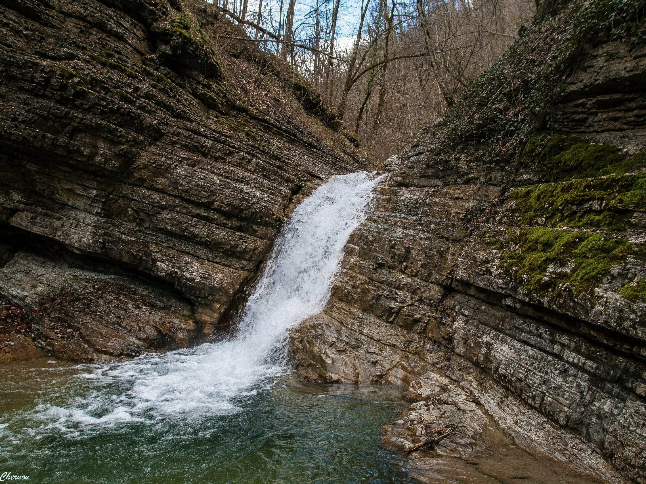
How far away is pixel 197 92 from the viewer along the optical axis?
10155 millimetres

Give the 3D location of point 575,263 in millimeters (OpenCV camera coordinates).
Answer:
(3723, 319, 4632)

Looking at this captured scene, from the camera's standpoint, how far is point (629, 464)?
3.53 meters

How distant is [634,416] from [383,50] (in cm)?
2222

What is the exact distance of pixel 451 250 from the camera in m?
7.25

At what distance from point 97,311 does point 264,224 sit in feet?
14.9

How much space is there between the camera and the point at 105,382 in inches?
236

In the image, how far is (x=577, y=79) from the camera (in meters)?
6.25

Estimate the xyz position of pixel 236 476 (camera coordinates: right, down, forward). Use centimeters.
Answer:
(-101, 274, 380)

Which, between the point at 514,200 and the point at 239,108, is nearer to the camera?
the point at 514,200

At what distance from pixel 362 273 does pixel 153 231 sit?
5495 mm

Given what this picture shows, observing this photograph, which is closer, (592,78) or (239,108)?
(592,78)

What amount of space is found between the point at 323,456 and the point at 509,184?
6466 mm

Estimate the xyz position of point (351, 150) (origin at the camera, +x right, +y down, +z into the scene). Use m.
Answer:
(1.76, -5.56, 19.49)

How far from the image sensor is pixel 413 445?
4352 millimetres

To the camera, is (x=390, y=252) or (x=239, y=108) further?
(x=239, y=108)

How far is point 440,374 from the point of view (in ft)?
20.5

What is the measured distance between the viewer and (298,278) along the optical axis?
30.4 ft

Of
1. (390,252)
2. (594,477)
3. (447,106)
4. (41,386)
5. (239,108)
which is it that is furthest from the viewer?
(447,106)

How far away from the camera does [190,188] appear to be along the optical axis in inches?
344

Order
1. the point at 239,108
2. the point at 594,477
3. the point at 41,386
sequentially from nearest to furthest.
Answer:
the point at 594,477 < the point at 41,386 < the point at 239,108

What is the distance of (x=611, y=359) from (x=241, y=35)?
19.1m

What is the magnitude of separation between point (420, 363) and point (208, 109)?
963cm
